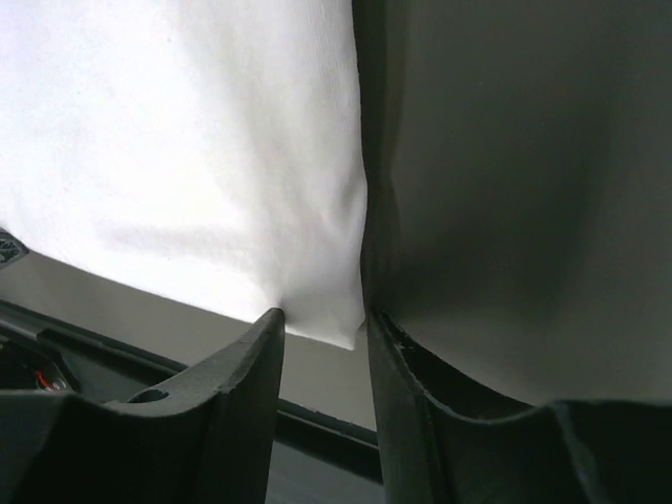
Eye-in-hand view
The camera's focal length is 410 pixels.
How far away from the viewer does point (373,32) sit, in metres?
0.102m.
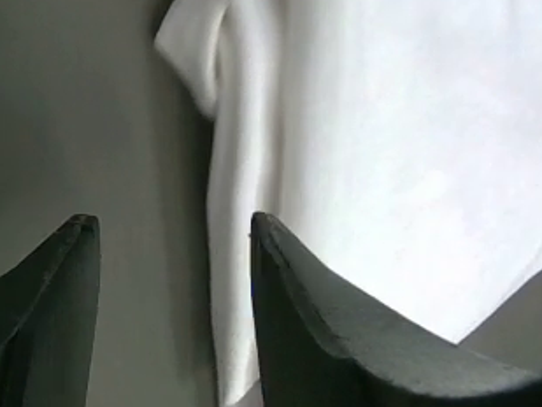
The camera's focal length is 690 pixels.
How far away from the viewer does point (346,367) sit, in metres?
0.074m.
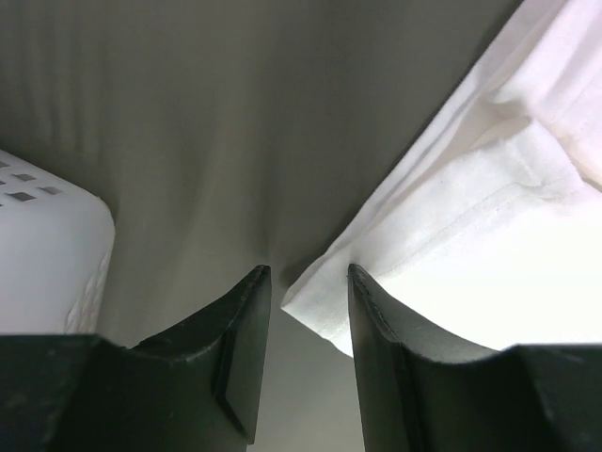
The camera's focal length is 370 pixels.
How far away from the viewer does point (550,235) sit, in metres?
0.132m.
